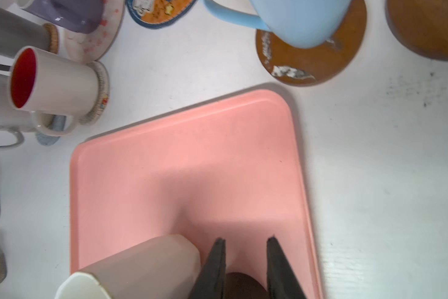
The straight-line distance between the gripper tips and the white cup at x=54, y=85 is 34 cm.
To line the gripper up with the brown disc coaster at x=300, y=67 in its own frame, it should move 5 cm to the right and 5 cm up.
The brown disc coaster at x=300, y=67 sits 17 cm from the gripper's fingertips.
